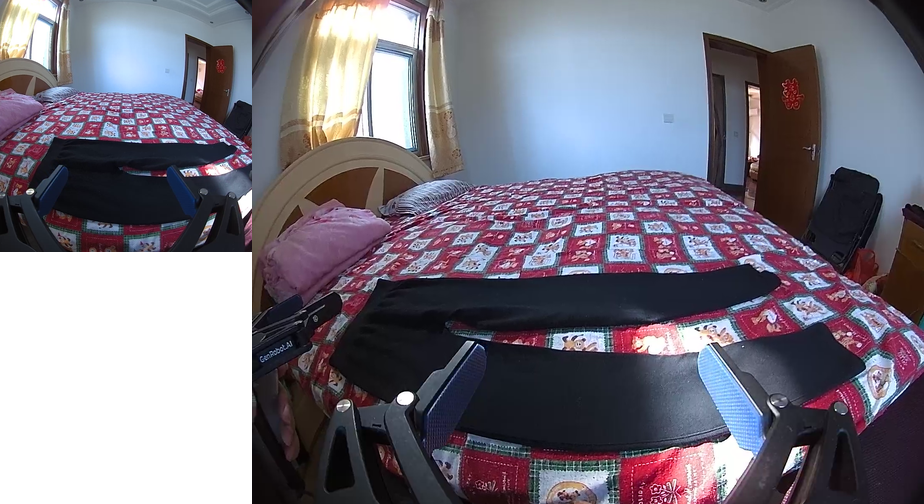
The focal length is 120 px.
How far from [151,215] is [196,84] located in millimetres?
4917

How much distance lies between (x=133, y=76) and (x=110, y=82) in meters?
0.50

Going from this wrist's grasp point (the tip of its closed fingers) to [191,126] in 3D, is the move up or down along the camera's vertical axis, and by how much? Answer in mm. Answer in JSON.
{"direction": "up", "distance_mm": 47}

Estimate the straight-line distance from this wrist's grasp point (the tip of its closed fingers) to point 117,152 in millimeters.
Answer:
274

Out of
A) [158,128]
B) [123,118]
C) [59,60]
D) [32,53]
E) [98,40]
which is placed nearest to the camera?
[158,128]

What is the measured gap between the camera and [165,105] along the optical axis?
1096 mm

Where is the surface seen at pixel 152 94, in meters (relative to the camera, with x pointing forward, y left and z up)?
(1.594, -0.370, 0.432)

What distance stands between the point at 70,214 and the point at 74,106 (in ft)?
2.77

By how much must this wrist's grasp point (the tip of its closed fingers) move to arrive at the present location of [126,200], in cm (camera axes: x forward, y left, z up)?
(11.2, -1.6, -13.5)

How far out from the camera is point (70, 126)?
596 mm

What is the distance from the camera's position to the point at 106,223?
19.9 cm

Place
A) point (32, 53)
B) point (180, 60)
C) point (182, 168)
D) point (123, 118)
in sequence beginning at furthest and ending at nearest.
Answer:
point (180, 60), point (32, 53), point (123, 118), point (182, 168)

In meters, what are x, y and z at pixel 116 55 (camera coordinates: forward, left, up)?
(2.125, 0.160, 1.467)

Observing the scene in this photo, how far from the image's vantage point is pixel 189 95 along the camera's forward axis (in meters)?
4.07

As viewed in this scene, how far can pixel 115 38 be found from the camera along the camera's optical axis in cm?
195.5

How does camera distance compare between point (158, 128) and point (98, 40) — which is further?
point (98, 40)

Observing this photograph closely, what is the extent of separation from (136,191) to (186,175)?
17.8cm

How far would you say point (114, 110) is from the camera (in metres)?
0.83

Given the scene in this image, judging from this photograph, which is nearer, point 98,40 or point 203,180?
point 203,180

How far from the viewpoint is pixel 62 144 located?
0.39 m

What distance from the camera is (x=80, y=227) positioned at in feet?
0.59

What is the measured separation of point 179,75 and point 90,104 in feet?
7.38

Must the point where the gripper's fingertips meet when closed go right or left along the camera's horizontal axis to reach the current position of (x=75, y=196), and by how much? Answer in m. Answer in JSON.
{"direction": "left", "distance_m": 0.108}

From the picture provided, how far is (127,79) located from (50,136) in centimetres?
219.9

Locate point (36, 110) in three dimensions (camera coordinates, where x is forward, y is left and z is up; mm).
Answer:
(674, 644, 125)

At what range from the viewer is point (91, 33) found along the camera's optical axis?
6.070 feet

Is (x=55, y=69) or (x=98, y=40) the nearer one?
(x=55, y=69)
